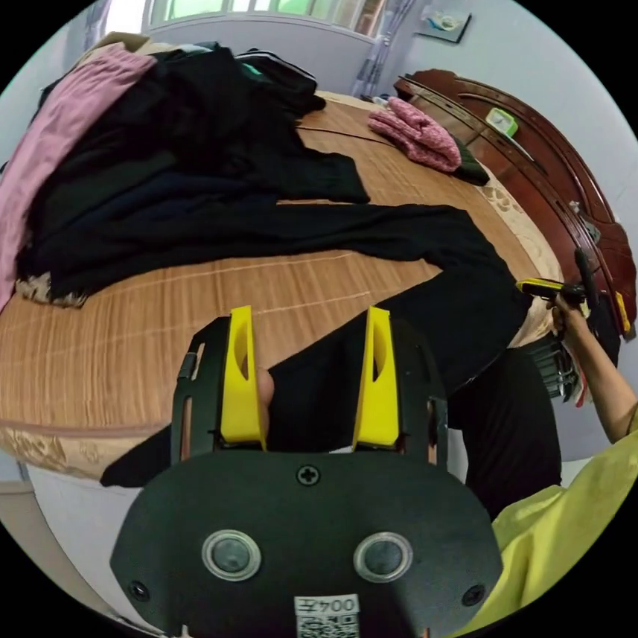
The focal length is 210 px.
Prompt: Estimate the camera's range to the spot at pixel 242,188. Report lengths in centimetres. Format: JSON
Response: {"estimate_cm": 40.0}

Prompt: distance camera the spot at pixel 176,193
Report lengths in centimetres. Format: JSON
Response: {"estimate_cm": 30.8}

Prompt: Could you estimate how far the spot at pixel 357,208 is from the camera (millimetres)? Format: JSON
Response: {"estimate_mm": 492}

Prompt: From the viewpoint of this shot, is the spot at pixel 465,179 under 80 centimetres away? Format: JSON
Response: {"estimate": false}

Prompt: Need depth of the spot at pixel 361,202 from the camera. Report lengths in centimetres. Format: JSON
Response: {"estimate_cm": 53.9}

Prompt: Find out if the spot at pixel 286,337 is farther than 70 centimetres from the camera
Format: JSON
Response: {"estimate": false}

